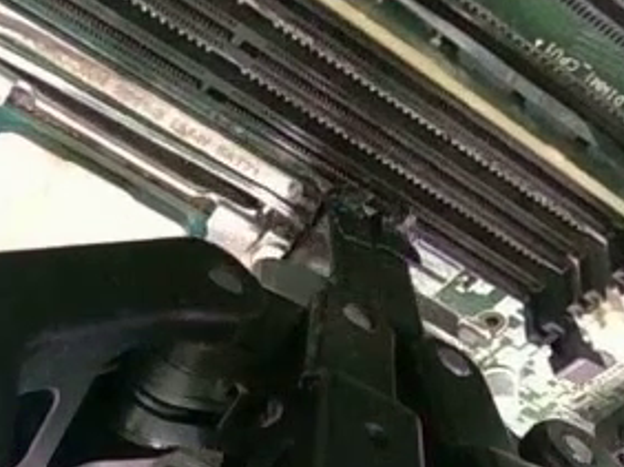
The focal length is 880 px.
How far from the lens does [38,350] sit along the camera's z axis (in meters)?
0.09

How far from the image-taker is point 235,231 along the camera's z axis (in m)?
0.16

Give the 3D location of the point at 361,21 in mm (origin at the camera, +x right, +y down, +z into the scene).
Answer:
(7, -31, 131)

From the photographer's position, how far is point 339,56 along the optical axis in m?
0.14

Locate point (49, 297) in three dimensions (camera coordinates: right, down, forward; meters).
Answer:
(-0.027, 0.007, 0.091)

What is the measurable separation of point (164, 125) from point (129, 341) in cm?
6.2

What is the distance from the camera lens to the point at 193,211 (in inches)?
6.19

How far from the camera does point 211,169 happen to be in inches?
6.13

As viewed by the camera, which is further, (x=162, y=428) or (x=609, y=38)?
(x=609, y=38)

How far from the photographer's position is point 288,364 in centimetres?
11.3

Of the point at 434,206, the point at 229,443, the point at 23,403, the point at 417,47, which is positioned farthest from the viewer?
the point at 434,206

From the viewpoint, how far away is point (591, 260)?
153 millimetres

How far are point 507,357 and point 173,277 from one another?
0.309ft

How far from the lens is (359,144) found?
15.1 centimetres

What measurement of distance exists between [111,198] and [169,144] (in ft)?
0.05

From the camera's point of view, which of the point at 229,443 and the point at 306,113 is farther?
the point at 306,113

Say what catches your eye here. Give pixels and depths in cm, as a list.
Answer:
- socket (9, 180): 15.5 cm

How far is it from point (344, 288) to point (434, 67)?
36mm
